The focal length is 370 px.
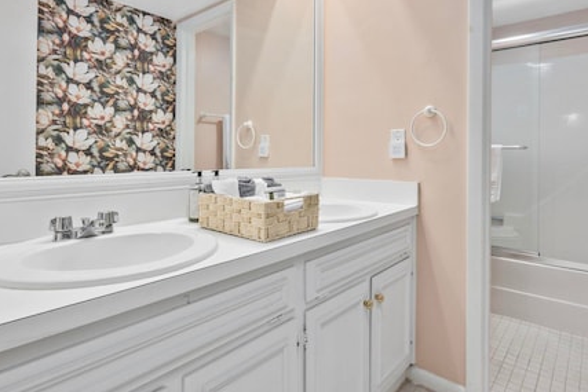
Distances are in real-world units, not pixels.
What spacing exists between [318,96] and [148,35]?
97cm

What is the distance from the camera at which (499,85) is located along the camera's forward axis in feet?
9.32

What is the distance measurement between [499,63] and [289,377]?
286cm

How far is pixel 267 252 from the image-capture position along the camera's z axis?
0.96 m

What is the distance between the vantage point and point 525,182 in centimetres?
284

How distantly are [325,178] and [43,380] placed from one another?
152 cm

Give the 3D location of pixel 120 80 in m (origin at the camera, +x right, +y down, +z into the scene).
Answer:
(-0.56, -0.38, 1.18)

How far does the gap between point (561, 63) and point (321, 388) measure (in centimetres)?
283

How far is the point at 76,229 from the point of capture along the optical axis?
3.46 ft

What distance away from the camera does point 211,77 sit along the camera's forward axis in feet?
4.77

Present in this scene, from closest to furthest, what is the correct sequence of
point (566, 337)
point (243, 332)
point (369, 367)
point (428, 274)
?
point (243, 332)
point (369, 367)
point (428, 274)
point (566, 337)

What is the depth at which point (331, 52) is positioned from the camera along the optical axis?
1.92m

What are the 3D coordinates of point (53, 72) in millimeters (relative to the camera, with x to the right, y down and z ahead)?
(-693, -362, 1044)

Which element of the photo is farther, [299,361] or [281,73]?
[281,73]

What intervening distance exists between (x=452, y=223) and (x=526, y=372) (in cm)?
90

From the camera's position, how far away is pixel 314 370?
3.86 feet

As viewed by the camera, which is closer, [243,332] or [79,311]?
[79,311]

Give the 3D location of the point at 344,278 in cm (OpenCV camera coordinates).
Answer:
(18, 27, 127)

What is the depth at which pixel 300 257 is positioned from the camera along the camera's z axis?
1.11 meters

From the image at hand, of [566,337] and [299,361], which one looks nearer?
[299,361]

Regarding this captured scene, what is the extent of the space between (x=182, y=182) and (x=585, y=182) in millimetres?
2813

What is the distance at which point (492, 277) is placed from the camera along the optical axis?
252cm

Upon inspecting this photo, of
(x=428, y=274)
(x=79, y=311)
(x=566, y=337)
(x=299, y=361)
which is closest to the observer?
(x=79, y=311)
